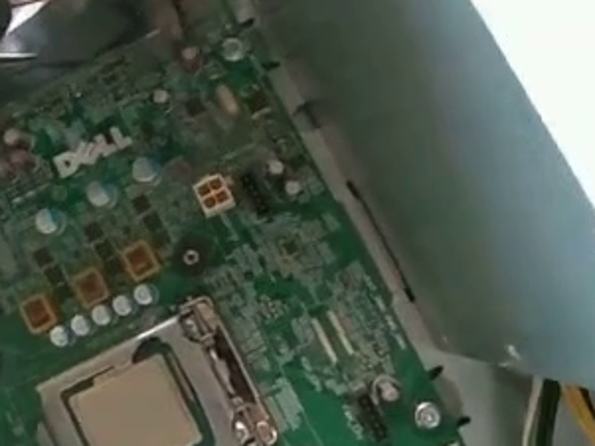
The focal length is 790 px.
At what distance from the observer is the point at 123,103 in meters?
0.255

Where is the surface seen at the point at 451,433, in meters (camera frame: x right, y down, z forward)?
(0.046, 0.064, 0.253)

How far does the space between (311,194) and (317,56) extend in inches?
1.94

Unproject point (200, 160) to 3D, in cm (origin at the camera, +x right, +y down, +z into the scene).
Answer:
(-3.2, -2.0, 25.5)

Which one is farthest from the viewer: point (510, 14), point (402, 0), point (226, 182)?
point (226, 182)

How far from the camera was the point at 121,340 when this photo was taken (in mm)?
246

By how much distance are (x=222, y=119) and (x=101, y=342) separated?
8.2 cm

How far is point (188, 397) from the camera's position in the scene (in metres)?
0.243

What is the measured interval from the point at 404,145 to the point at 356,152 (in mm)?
48

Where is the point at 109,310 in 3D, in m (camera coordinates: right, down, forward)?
(-0.059, 0.028, 0.242)

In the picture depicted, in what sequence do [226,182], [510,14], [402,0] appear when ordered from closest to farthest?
[510,14]
[402,0]
[226,182]

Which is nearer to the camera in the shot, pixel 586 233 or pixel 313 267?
pixel 586 233

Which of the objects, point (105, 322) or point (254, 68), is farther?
point (254, 68)

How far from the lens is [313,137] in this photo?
268 millimetres

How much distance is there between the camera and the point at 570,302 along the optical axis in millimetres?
143

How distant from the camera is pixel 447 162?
0.166 m

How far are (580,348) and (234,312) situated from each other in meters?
0.124

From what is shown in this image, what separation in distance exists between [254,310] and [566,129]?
150 millimetres

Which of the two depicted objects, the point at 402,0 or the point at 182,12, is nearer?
the point at 402,0

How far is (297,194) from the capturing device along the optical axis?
0.254 metres

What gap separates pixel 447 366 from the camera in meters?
0.265

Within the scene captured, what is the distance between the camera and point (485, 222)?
0.163 metres

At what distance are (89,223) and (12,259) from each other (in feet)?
0.092
